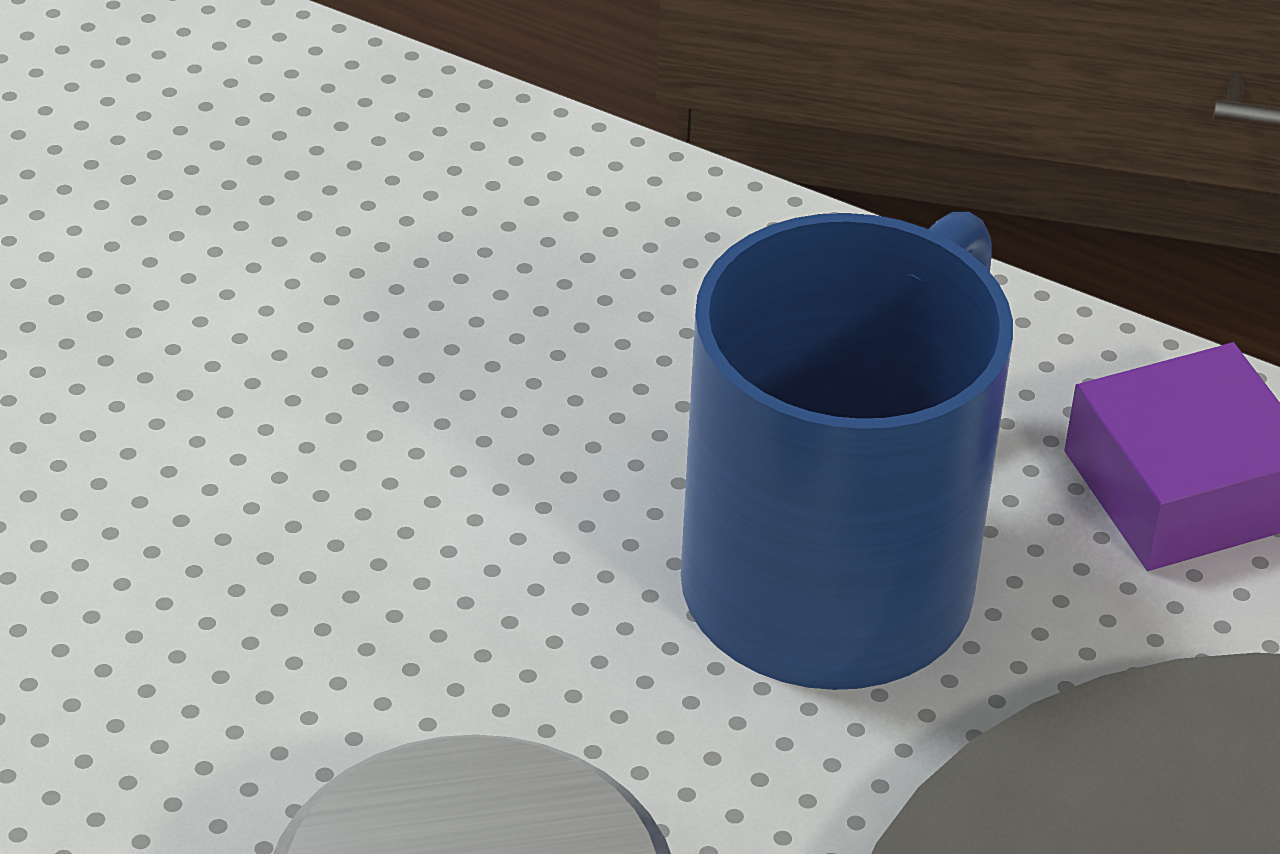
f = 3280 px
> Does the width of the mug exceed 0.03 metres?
Yes
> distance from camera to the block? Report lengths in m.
Roughly 0.777 metres.
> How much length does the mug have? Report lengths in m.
around 0.109 metres
